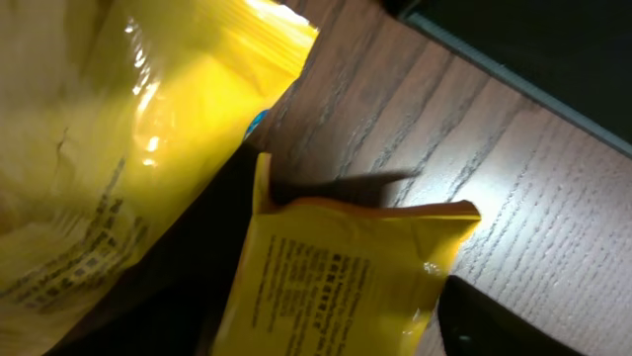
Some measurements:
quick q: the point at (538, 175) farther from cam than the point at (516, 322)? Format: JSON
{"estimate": true}
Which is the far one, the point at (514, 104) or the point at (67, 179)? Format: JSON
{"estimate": "point at (514, 104)"}
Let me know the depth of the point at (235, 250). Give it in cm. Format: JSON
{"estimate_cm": 9.8}
